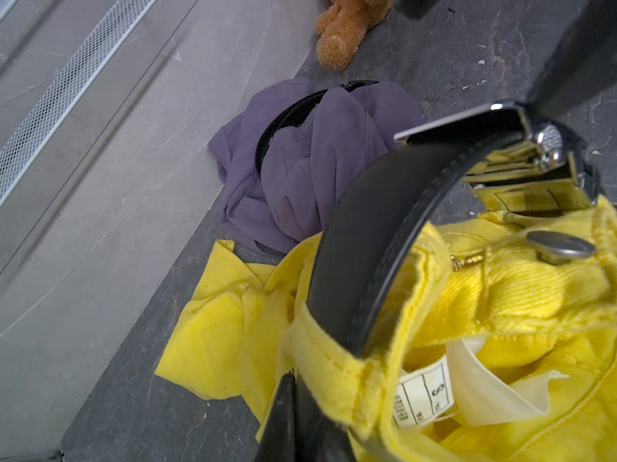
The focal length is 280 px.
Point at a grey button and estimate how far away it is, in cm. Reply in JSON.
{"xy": [557, 247], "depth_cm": 11.0}
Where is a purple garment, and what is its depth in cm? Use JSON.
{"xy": [280, 206], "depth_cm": 38.5}
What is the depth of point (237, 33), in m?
0.544
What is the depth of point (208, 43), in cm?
51.3
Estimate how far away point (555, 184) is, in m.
0.114
